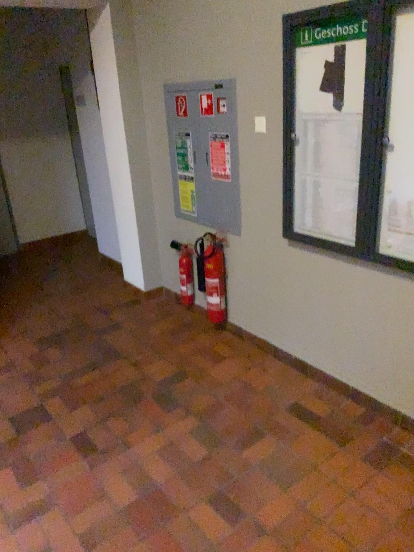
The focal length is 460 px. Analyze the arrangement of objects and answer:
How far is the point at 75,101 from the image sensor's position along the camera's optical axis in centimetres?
463

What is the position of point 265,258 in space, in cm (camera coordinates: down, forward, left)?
(-7, 291, -37)

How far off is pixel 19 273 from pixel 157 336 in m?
2.23

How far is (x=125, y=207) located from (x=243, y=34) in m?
1.80

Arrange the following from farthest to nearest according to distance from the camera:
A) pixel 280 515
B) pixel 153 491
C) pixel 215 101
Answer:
pixel 215 101
pixel 153 491
pixel 280 515

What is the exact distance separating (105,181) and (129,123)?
0.94m

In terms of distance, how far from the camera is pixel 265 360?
305 centimetres

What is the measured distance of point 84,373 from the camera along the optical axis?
306cm

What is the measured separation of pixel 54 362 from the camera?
3.21 metres

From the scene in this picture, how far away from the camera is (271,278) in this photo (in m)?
2.91

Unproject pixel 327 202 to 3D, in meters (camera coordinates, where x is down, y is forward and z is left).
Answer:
(-0.35, 2.38, -0.63)

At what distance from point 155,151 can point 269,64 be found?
143cm

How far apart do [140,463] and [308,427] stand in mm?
891

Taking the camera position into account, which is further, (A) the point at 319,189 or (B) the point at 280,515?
(A) the point at 319,189

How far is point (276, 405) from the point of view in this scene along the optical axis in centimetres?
262

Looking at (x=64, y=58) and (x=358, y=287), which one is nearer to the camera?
(x=358, y=287)

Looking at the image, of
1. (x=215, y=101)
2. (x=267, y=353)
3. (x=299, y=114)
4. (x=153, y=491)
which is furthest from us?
(x=267, y=353)

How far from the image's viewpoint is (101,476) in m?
2.22

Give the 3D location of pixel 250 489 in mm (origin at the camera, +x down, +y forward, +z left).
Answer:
(992, 2086, -199)

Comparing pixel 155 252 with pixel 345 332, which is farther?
pixel 155 252

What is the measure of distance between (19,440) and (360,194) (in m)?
2.19

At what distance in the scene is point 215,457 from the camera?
2291 mm

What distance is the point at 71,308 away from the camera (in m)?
4.03
